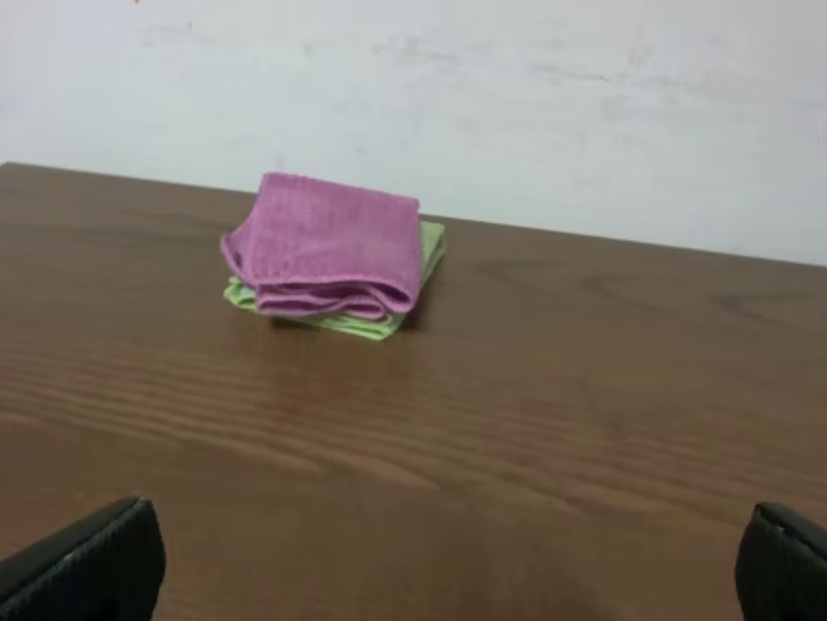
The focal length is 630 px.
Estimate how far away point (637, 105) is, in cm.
58.0
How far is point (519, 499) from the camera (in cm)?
32.2
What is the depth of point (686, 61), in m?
0.556
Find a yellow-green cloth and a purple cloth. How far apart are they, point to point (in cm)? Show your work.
Yellow-green cloth: pixel (344, 321), depth ≈ 43.9 cm
Purple cloth: pixel (327, 245), depth ≈ 42.5 cm
Gap across the image ≈ 5.2 cm
Depth gap = 43.9 - 42.5 = 1.4 cm
Straight-line distance = sqrt(gap across the image^2 + depth gap^2) = sqrt(5.2^2 + 1.4^2) = 5.4 cm
